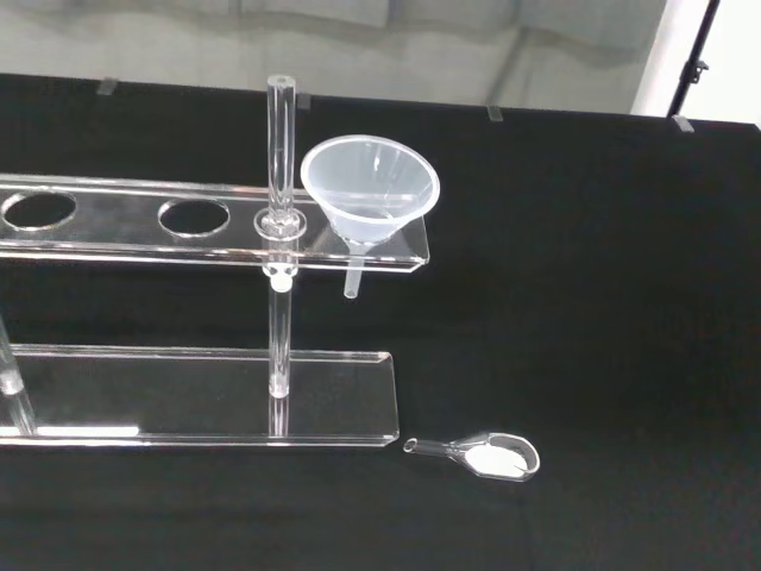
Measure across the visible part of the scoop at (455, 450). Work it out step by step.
Physical size ≈ 10.9 cm
Edges: (405, 444), (540, 461)
Apparent size = √((540 − 405)² + (461 − 444)²) = 136 px
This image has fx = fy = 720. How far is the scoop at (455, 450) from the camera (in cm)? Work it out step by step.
Depth = focal length × physical size / apparent size = 720 × 10.9 / 136 = 57.7 cm
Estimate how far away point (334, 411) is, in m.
0.609
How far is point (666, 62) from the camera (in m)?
1.503
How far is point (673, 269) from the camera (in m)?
0.808
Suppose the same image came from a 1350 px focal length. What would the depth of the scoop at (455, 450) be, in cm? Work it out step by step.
Depth = focal length × physical size / apparent size = 1350 × 10.9 / 136 = 108.2 cm
